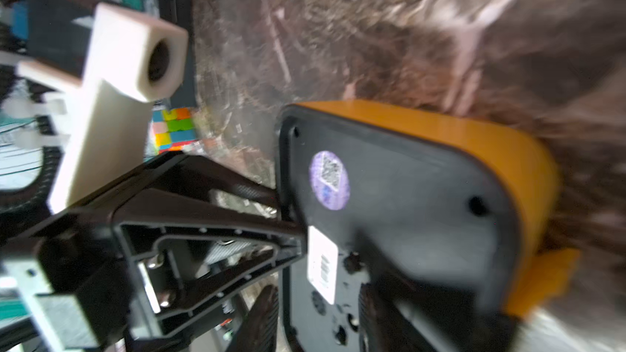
If the end effector should aim straight at the purple sticker, what in-plane move is needed (cm)? No need to be exact.
right 0 centimetres / up 4 centimetres

